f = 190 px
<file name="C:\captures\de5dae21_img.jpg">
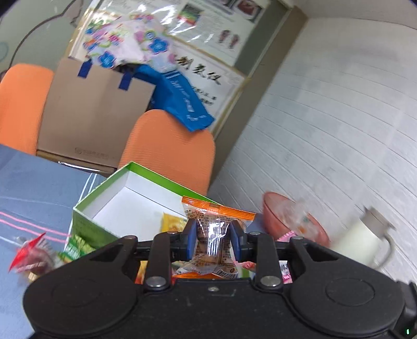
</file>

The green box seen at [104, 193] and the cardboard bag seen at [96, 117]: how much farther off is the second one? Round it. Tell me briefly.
My estimate is 30 centimetres.
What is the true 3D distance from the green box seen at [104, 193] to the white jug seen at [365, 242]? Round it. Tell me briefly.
Just about 58 centimetres.
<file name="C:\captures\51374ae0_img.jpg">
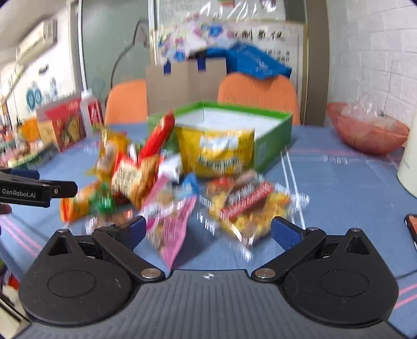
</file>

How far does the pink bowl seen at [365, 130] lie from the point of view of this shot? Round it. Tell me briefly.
Looks like 30 centimetres.
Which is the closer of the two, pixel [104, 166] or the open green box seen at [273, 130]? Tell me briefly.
Pixel [104, 166] is in front.
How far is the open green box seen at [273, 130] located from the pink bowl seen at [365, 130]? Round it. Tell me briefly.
They're about 21 centimetres apart.
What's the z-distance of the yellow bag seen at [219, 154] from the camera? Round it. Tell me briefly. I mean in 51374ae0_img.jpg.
25 centimetres, roughly.
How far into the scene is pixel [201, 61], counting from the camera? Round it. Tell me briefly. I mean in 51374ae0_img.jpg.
It's roughly 83 centimetres from the lens.
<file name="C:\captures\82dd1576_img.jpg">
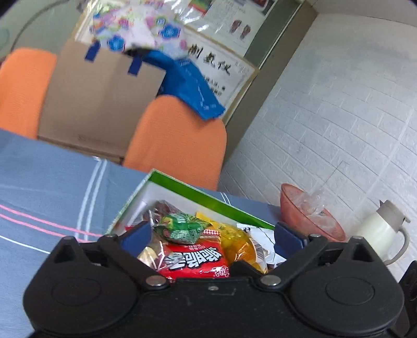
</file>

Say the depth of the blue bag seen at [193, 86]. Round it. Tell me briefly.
About 62 centimetres from the camera.
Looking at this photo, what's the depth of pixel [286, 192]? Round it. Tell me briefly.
Estimated at 55 centimetres.
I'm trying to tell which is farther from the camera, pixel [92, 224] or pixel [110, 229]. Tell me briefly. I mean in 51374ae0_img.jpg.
It's pixel [92, 224].
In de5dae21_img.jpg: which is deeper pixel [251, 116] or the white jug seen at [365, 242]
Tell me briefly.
Pixel [251, 116].
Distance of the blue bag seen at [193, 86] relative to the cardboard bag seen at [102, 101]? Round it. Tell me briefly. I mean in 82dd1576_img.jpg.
~33 centimetres
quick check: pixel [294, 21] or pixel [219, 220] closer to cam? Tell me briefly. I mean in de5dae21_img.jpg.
Pixel [219, 220] is nearer.
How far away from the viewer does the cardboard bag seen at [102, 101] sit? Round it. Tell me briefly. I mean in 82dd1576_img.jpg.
About 55 centimetres from the camera.
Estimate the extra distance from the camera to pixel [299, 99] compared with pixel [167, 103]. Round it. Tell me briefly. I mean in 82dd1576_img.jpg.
I'd say 22 centimetres.
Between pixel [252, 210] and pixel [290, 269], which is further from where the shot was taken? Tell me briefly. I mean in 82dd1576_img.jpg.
Pixel [252, 210], I'd say.
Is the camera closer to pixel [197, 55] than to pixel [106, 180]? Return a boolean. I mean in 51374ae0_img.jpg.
False
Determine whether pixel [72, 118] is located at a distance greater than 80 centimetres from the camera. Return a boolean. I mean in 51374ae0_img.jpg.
False
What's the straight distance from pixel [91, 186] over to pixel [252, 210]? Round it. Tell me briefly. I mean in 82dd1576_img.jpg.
~40 centimetres
